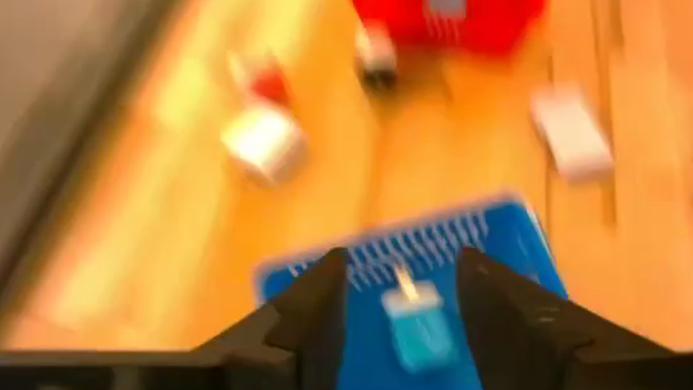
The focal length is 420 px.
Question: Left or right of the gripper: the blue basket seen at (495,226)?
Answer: right

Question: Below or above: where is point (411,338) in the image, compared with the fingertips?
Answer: below

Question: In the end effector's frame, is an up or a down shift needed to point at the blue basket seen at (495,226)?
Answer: down

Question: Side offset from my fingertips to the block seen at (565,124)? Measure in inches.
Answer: right: 5.2

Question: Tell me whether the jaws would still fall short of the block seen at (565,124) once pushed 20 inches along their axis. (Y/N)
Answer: N

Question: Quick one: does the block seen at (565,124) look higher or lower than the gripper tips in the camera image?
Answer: higher

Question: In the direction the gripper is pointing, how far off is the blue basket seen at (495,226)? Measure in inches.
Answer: 4.9

